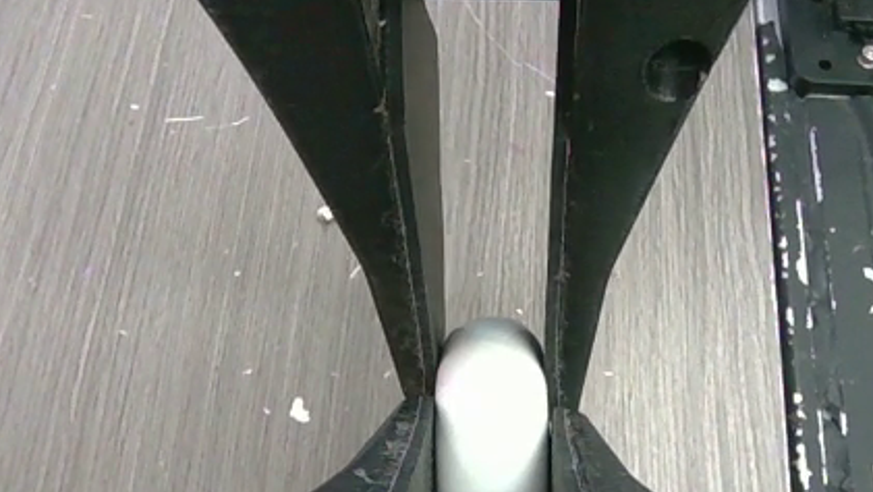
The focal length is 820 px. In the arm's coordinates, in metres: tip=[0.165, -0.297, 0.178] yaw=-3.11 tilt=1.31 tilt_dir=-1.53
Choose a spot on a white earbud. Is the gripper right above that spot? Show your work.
White earbud: pixel (490, 445)
Going straight down, the gripper lands at: (485, 421)
Error right in the picture ≈ 0.002 m
Error up in the picture ≈ -0.008 m
Picture right, in the arm's axes = (cos(yaw), sin(yaw)) = (cos(-3.11), sin(-3.11)) = (-1.000, -0.032)
Picture up, in the arm's axes = (-sin(yaw), cos(yaw)) = (0.032, -1.000)
Move = error right × picture right + error up × picture up = 0.002 × (-1.000, -0.032) + (-0.008) × (0.032, -1.000) = (-0.002, 0.008) m
New position = tip + move = (0.165, -0.297) + (-0.002, 0.008) = (0.163, -0.289) m
Distance to move = √((-0.002)² + 0.008²) = 0.008 m
Lined up (within 0.02 m)? 0.008 < 0.02, so yes
